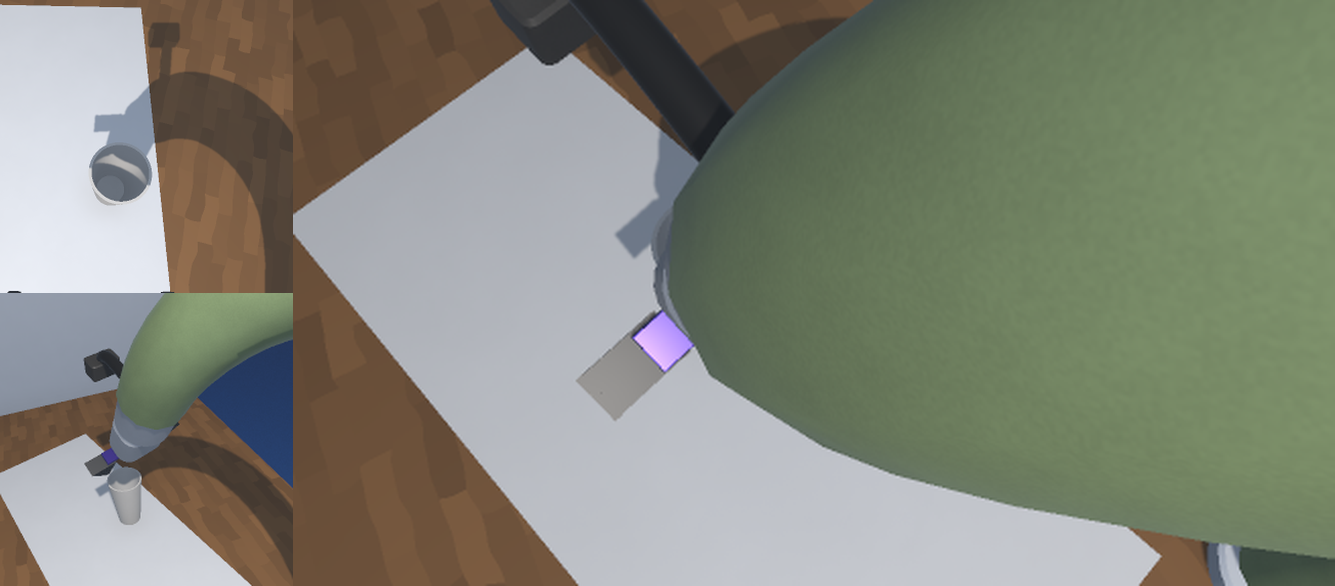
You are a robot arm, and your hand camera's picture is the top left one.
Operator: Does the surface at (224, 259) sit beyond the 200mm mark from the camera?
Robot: Yep
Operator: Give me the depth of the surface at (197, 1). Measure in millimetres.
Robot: Around 521mm.
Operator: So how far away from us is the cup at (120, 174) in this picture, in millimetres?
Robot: Close to 352mm.
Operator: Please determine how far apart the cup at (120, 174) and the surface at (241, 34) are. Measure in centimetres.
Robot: Straight line: 35.9cm.
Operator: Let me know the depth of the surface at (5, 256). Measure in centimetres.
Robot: It's 29.9cm away.
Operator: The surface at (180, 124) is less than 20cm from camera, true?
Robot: Nope
